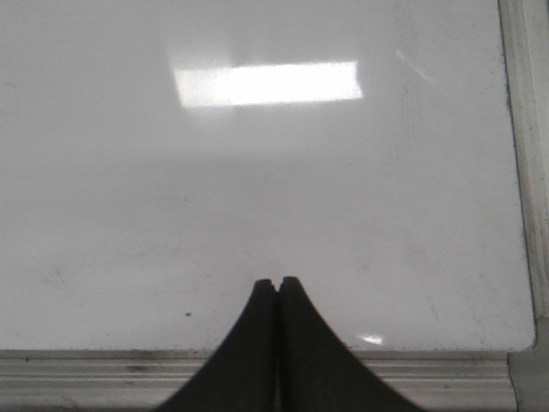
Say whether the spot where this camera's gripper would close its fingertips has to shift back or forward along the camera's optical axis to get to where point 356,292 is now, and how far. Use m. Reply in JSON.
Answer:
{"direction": "forward", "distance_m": 0.047}

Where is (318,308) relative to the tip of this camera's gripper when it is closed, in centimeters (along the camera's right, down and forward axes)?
(1.5, 1.1, 4.4)

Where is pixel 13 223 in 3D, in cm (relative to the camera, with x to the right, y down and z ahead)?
(-10.9, 1.1, 17.5)

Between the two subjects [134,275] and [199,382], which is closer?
[199,382]

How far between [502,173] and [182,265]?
13.3 cm

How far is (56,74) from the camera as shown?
0.596 ft

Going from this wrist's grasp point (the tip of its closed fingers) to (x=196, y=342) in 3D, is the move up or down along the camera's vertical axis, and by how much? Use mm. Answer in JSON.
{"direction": "down", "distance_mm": 22}

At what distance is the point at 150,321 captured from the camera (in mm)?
161

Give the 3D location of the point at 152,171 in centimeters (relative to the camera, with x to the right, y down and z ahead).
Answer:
(-5.3, -1.1, 17.6)

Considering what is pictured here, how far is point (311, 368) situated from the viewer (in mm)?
72

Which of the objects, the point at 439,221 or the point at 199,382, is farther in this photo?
the point at 439,221

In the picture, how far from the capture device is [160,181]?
0.175 metres

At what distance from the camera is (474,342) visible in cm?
15.3

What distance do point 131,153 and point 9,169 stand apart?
0.052 meters

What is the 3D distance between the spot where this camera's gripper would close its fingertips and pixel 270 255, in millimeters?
55

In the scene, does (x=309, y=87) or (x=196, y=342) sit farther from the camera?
(x=309, y=87)

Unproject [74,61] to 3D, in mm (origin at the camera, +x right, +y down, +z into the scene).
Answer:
(-88, -58, 182)

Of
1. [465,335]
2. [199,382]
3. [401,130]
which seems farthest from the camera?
[401,130]

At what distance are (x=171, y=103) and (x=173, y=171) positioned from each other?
0.096ft

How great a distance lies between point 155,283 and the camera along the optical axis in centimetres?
16.8

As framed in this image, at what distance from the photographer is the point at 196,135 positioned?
0.579 ft

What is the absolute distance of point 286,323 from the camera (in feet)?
0.290

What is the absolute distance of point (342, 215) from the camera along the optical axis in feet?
0.565

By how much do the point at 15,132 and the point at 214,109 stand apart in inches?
3.34

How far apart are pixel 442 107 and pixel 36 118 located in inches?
6.71

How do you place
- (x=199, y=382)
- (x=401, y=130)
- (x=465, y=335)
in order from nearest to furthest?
1. (x=199, y=382)
2. (x=465, y=335)
3. (x=401, y=130)

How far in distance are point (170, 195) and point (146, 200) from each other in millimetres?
11
